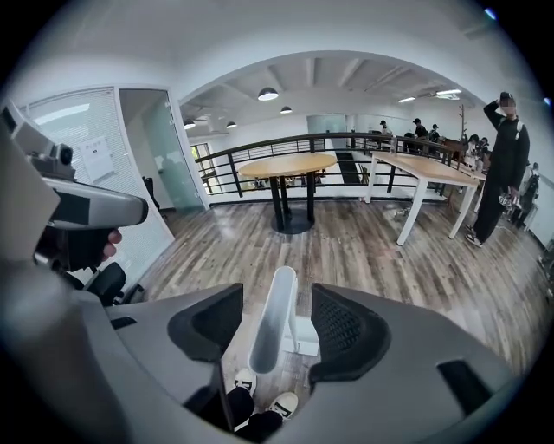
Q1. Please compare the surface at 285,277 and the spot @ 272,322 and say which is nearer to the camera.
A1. Pretty sure it's the spot @ 272,322.

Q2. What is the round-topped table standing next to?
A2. The round-topped table is next to a dark railing.

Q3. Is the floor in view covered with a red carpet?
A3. No, the floor has a wood-plank look.

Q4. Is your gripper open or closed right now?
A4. It's open

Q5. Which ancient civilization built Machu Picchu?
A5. The Inca

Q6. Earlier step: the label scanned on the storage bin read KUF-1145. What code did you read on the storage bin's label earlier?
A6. KUF-1145

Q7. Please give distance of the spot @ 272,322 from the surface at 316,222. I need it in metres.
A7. They're about 1.53 metres apart.

